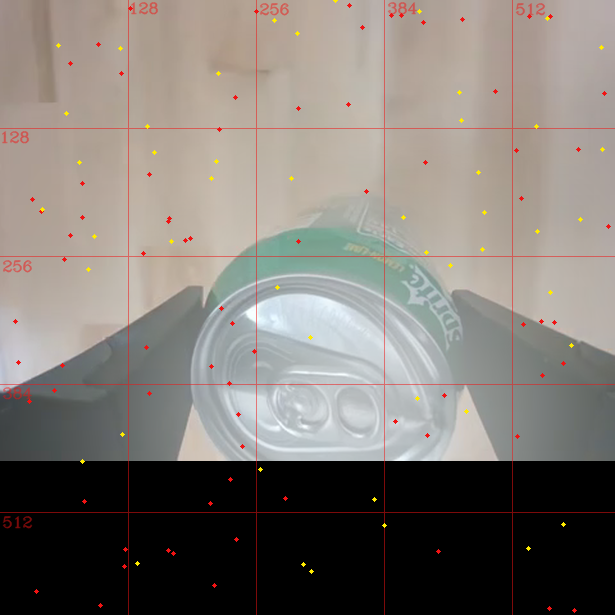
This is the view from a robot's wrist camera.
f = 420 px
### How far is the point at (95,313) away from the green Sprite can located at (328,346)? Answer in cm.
19.5

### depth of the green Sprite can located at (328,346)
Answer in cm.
8.3

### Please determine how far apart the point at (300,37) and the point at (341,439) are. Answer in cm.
17.7

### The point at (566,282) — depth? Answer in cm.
20.3

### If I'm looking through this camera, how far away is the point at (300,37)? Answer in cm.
19.9

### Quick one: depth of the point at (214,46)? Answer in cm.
20.3

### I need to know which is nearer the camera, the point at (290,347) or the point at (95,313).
point at (290,347)

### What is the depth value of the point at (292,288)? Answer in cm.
8.4

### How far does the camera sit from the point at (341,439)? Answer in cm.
8.5

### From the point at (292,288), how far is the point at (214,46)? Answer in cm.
16.3

